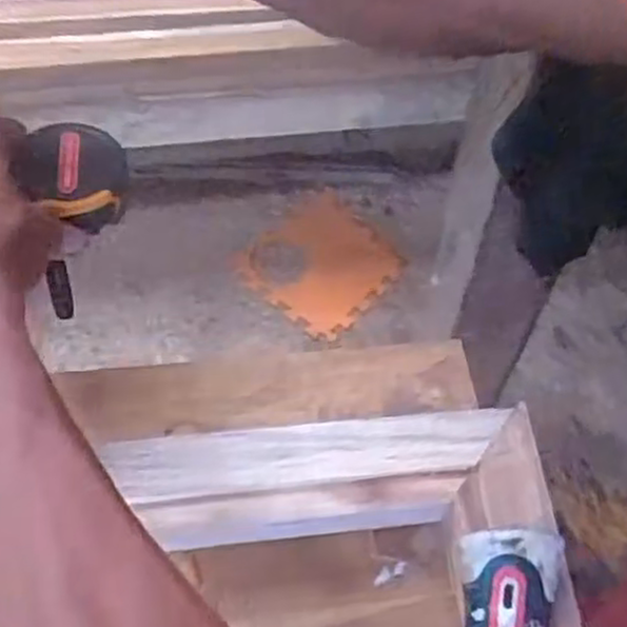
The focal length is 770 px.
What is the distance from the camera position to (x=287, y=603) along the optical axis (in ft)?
1.159

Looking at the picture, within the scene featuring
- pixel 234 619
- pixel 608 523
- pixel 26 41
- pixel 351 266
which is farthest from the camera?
pixel 351 266

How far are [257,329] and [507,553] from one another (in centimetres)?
136.8

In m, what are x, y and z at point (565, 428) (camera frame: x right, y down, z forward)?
(0.528, 0.239, 1.624)

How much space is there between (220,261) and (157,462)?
1.371 metres

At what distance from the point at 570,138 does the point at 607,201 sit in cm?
7.3

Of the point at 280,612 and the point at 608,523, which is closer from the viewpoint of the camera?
the point at 280,612

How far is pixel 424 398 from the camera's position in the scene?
1.334 ft

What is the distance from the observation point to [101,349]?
1.592m

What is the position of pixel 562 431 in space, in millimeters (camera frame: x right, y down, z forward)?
(521, 246, 1621)

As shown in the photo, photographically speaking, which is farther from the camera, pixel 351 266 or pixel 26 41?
pixel 351 266

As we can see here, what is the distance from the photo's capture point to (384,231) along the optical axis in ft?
5.626

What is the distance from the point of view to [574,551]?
4.932 ft

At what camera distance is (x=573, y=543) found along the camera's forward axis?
59.46 inches

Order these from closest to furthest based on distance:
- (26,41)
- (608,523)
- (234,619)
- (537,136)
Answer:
(234,619) → (537,136) → (26,41) → (608,523)

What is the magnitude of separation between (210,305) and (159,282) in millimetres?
120

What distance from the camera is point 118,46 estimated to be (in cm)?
131.6

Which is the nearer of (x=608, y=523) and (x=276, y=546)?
(x=276, y=546)

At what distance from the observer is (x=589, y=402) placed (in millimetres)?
1645

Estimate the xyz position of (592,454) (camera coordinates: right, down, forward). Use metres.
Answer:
(0.577, 0.290, 1.603)

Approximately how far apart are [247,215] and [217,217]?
0.216 feet

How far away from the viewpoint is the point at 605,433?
1.619 metres

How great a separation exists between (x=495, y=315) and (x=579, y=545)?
0.961 m
